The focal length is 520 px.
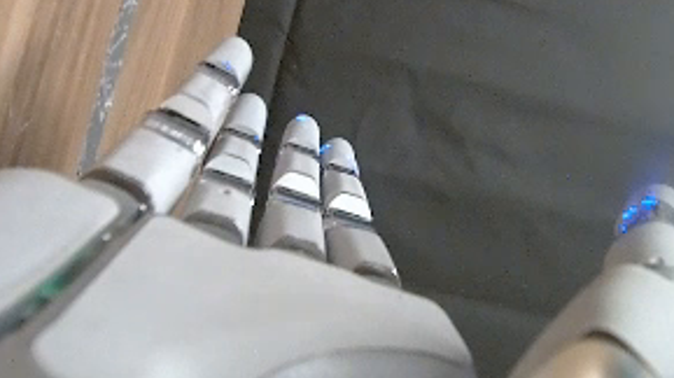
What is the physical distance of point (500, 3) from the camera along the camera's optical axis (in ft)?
1.69

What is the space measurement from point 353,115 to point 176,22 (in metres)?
0.22

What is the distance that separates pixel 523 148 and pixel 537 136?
0.062ft

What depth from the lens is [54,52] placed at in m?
0.21

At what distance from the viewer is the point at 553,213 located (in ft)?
1.74

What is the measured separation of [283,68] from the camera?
0.52 meters

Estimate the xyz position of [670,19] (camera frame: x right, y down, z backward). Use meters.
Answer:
(0.359, -0.168, -0.518)

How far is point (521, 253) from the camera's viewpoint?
1.742 ft

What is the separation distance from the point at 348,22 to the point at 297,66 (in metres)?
0.07

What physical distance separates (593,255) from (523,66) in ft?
0.64

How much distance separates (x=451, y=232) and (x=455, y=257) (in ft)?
0.08

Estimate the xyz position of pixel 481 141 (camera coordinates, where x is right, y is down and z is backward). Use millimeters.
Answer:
(150, -47, -523)

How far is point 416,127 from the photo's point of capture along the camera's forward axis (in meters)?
0.52

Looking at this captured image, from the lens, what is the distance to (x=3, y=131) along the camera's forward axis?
19.7cm

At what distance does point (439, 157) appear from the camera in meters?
0.52

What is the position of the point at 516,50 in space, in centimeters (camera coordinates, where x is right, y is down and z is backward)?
(18.8, -13.4, -51.7)

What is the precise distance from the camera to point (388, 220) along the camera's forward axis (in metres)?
0.53

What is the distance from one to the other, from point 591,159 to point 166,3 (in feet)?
1.42
